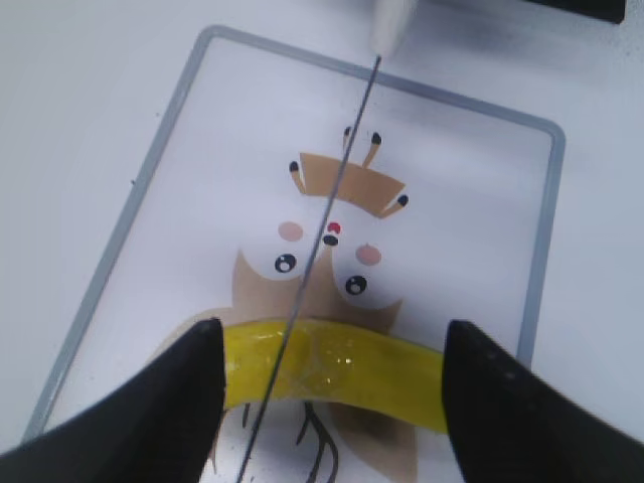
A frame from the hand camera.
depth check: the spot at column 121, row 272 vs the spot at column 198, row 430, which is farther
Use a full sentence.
Comparing the spot at column 121, row 272 with the spot at column 198, row 430, the object at greater depth is the spot at column 121, row 272.
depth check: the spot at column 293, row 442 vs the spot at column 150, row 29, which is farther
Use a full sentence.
Comparing the spot at column 293, row 442 with the spot at column 150, row 29, the object at greater depth is the spot at column 150, row 29.
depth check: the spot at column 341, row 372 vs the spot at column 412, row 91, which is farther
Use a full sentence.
Comparing the spot at column 341, row 372 with the spot at column 412, row 91, the object at greater depth is the spot at column 412, row 91.
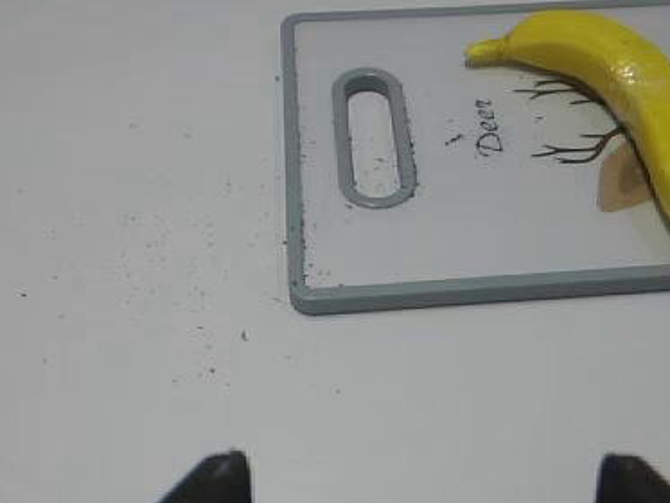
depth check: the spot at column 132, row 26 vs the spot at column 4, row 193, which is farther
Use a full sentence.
Comparing the spot at column 132, row 26 with the spot at column 4, row 193, the object at greater depth is the spot at column 132, row 26.
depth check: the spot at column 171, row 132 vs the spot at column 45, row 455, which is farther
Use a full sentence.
Comparing the spot at column 171, row 132 with the spot at column 45, row 455, the object at greater depth is the spot at column 171, row 132.
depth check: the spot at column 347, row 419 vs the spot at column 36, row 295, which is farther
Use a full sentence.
Comparing the spot at column 347, row 419 with the spot at column 36, row 295, the object at greater depth is the spot at column 36, row 295.
